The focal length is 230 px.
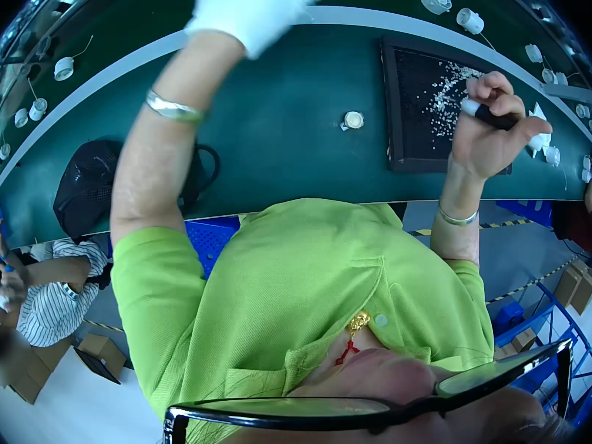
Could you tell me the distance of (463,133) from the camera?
0.18m

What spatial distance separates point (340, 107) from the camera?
30.9 cm

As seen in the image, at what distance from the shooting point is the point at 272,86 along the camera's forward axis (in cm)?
29.6

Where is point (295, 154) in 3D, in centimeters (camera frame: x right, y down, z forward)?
(-0.1, -10.1, 33.0)

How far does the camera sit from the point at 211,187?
337mm

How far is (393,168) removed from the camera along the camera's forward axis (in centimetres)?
32.1

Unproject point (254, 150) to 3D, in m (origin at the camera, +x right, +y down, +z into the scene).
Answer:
(-0.061, -0.107, 0.325)

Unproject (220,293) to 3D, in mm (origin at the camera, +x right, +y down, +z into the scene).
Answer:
(-64, 61, 180)

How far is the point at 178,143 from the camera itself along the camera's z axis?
170 mm

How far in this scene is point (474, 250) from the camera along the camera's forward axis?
0.859ft

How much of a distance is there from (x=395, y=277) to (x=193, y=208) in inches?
12.02

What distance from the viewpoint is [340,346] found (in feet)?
0.54

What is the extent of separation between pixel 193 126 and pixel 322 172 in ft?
0.69

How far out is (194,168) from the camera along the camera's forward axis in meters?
0.33
